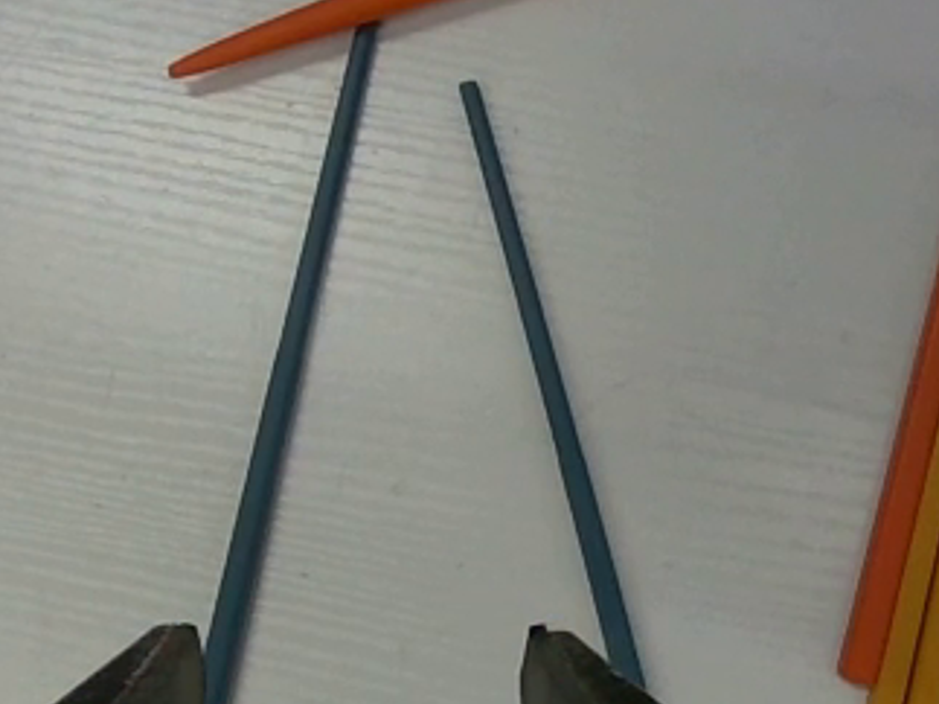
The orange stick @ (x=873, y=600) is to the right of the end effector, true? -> Yes.
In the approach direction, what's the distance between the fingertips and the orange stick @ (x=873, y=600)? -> 5.3 cm.
